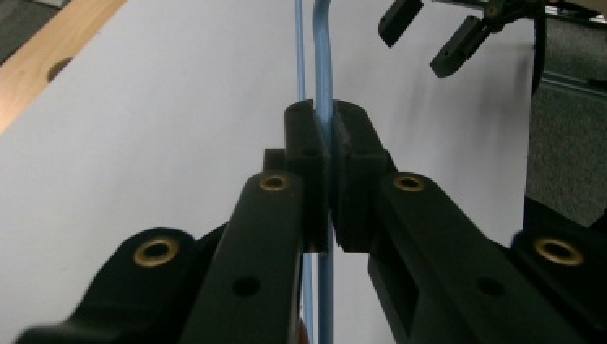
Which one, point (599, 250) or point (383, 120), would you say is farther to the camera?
point (383, 120)

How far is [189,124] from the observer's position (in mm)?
356

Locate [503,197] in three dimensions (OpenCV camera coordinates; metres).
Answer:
(0.180, 0.023, 0.316)

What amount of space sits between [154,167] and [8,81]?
25.4 centimetres

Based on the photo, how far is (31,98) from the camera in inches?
15.92

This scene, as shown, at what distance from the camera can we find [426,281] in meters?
0.061

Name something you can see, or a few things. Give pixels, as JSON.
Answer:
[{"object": "blue wire", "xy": [325, 122]}]

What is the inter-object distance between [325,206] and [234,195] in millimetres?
237

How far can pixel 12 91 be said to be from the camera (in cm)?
41.0

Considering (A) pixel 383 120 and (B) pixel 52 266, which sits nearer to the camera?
(B) pixel 52 266

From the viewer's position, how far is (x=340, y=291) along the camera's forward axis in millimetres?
279

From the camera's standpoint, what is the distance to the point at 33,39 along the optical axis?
453mm

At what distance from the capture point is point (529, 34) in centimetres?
40.7

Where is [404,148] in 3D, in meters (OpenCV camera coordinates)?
(0.098, -0.023, 0.341)

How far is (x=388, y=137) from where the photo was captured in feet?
1.137

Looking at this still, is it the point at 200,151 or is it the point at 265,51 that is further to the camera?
the point at 265,51

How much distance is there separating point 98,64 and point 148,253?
1.362ft

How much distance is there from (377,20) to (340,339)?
1.161 feet
